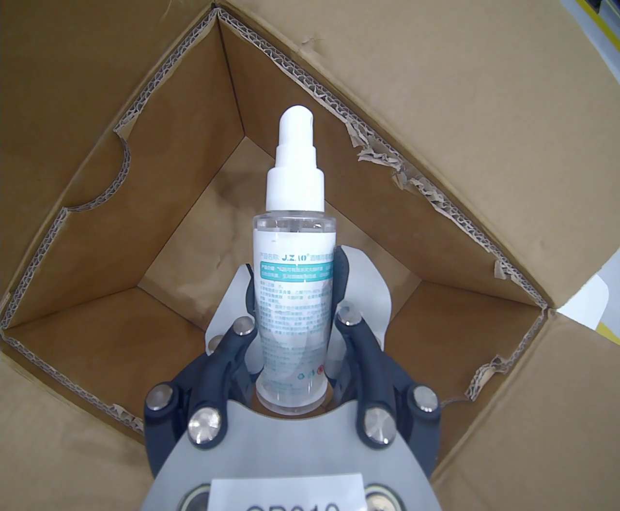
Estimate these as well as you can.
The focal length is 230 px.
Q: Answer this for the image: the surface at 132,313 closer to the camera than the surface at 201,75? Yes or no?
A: no
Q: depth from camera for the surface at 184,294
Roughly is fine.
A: Looking through the camera, the surface at 184,294 is about 276 mm away.
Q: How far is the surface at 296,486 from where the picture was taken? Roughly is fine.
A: The camera depth at the surface at 296,486 is 45 mm.
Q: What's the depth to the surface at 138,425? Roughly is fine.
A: In camera coordinates, the surface at 138,425 has a depth of 140 mm.
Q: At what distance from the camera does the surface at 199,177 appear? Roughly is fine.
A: The distance from the camera to the surface at 199,177 is 239 mm.
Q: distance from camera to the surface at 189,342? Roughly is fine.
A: By my estimate, the surface at 189,342 is 246 mm from the camera.
